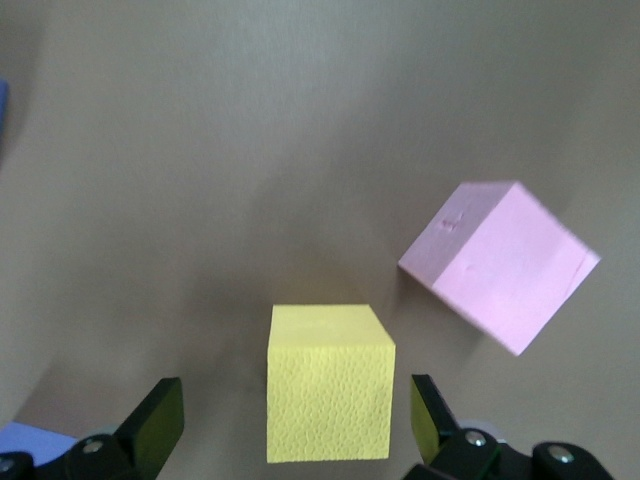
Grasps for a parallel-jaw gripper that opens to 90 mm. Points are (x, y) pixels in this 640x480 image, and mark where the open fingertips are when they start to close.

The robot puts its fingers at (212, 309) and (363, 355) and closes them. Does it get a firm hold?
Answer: No

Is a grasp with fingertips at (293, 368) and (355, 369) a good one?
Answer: No

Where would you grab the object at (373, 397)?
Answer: [[249, 374], [396, 373]]

